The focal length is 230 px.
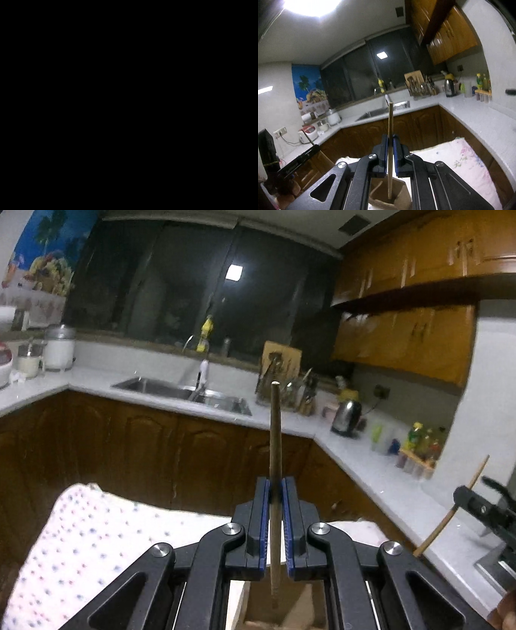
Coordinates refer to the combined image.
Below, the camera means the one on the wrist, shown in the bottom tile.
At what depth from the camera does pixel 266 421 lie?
123.2 cm

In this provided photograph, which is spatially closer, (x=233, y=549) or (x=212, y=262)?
(x=233, y=549)

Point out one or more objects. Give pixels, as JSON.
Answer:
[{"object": "chopstick", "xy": [274, 438]}]

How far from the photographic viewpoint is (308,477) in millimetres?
1237

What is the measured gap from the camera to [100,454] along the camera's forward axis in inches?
42.72

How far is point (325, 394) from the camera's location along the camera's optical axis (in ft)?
5.915

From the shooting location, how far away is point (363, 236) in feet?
3.901

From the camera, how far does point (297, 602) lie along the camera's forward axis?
8.70 inches

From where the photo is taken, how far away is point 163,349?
4.996ft

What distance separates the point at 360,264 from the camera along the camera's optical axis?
4.232 ft

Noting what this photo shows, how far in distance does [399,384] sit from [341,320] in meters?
0.738

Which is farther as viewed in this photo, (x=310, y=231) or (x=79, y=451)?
(x=310, y=231)

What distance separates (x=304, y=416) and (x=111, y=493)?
4.536ft

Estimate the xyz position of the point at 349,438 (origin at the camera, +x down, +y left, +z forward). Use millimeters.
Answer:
(107, -550, 1326)

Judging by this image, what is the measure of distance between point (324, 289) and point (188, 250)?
120.3 centimetres

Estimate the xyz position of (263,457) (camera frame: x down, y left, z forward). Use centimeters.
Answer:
(20.3, -3.0, 125.3)

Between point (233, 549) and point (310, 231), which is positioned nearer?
point (233, 549)

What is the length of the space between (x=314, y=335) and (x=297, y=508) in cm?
192.0
